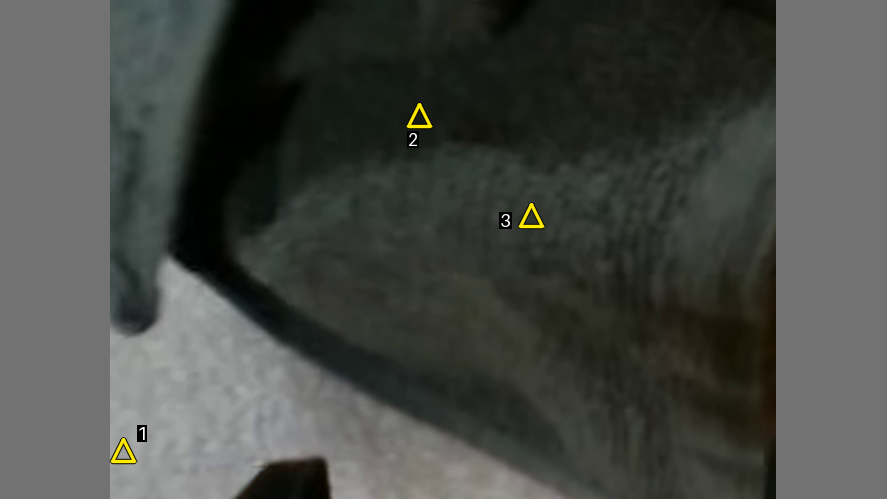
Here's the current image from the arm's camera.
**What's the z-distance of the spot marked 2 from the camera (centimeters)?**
19.2 centimeters

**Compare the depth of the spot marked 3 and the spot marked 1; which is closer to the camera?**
the spot marked 3

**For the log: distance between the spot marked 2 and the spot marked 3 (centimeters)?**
2.7 centimeters

